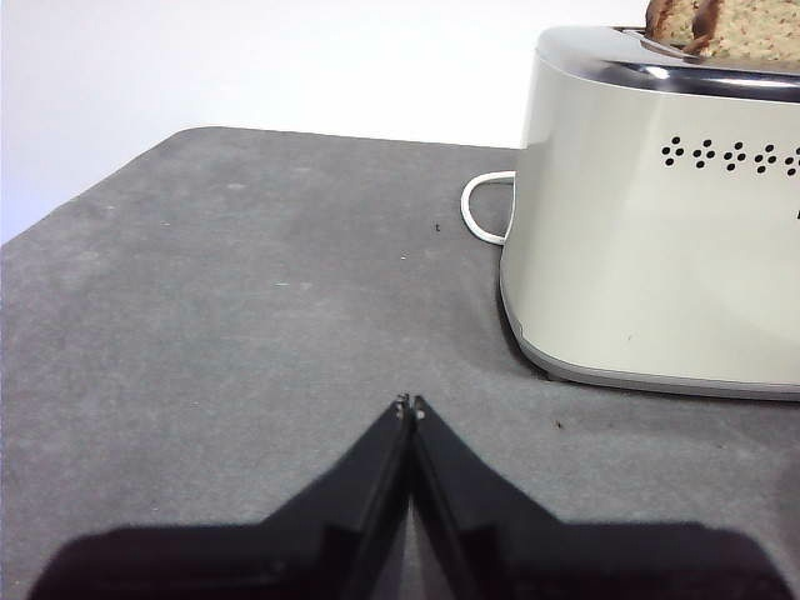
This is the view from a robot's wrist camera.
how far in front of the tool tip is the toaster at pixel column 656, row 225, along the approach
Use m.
0.15
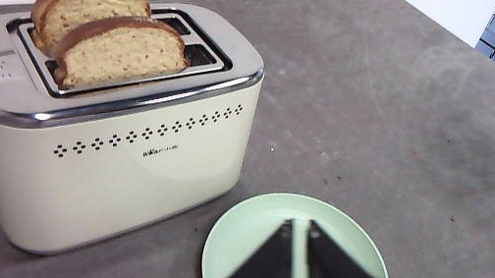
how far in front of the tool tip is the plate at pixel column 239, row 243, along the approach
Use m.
0.31
